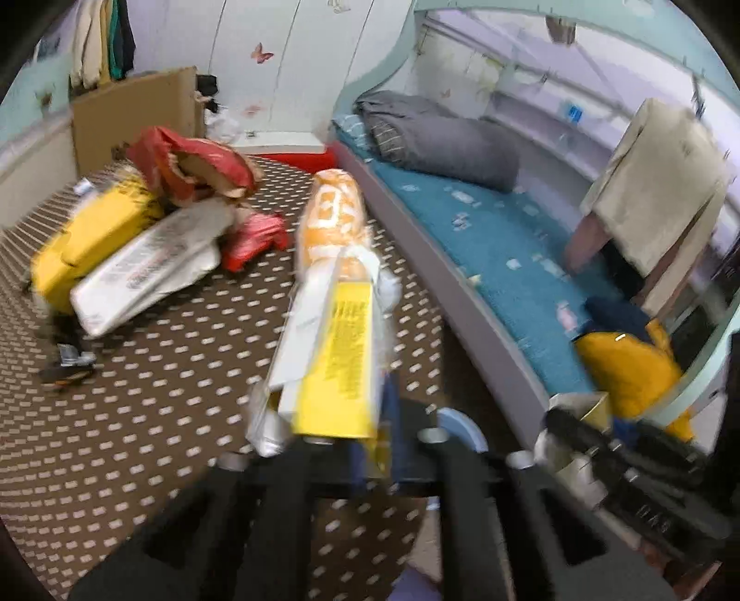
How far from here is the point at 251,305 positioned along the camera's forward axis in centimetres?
16.6

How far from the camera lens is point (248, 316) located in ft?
0.520

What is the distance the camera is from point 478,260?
0.810 meters

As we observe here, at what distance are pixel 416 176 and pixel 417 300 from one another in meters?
1.150

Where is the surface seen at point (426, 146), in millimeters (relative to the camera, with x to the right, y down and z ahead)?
(238, -726, 1110)

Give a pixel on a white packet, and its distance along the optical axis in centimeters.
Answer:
[147,267], 11.7 centimeters

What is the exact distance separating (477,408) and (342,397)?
101.5 centimetres

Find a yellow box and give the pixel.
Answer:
[88, 241]

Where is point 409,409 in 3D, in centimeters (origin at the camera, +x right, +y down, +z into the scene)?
(1.2, 3.4, 9.2)

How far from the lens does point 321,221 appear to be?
0.536 ft

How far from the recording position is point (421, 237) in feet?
2.920

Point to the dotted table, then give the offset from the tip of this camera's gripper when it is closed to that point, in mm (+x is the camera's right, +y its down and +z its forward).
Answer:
(152,416), offset (-109, 19, -29)

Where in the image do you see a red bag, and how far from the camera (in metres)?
(185, 161), 0.096 metres

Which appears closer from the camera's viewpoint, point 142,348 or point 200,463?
point 200,463

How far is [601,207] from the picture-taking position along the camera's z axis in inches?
26.17

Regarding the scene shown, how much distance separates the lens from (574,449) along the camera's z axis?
10.3 cm

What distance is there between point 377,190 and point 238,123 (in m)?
0.856

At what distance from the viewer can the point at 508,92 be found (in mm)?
1452

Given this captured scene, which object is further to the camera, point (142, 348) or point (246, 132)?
point (246, 132)

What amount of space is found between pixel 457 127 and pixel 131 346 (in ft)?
4.983
